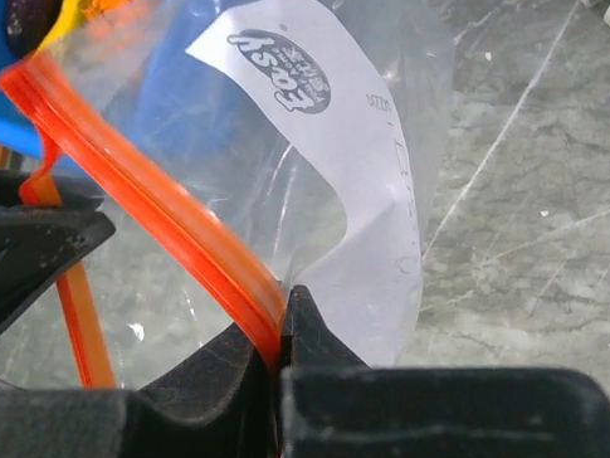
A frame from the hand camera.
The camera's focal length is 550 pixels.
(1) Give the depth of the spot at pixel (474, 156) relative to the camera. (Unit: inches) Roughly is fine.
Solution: 14
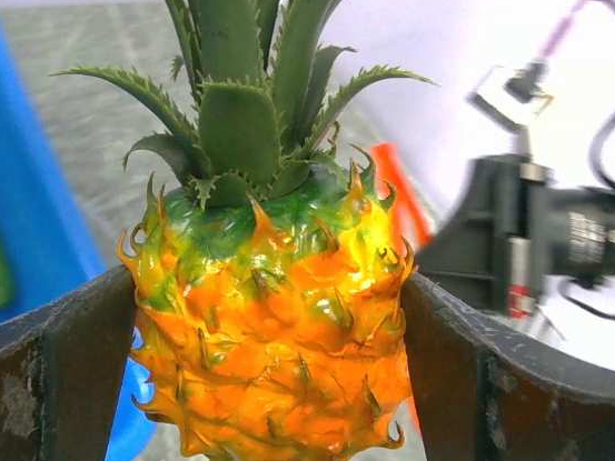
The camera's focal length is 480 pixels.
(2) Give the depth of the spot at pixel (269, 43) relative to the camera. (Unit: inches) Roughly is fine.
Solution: 5
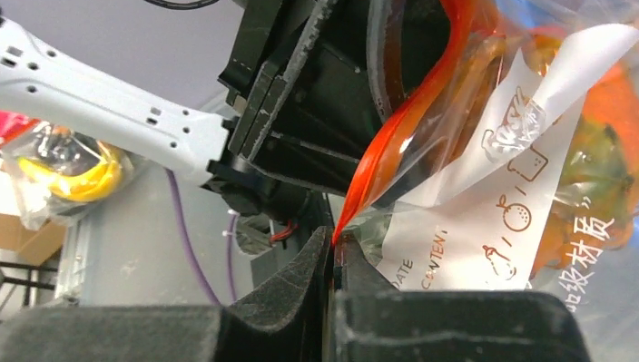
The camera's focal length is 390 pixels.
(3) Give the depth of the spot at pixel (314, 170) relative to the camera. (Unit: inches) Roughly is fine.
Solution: 6
